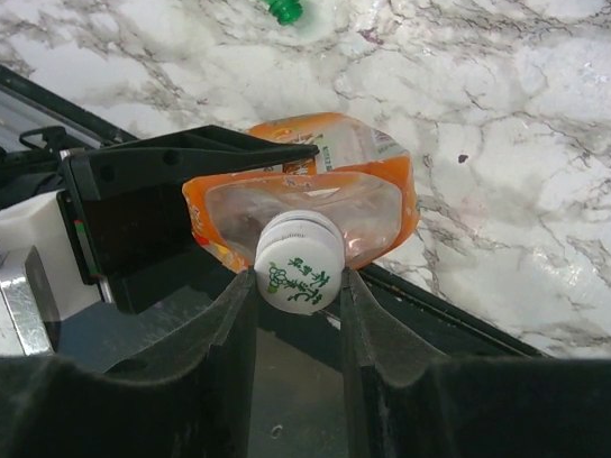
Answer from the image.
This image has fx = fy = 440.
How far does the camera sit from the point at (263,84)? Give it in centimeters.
Around 47.3 cm.
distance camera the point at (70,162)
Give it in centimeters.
Around 20.0 cm.
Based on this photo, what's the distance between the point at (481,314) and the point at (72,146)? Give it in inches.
Around 21.6 in.
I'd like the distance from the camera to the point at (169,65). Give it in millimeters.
Around 509 mm.
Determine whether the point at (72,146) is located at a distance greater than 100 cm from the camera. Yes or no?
No.
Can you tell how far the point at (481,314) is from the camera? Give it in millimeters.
Around 451 mm.
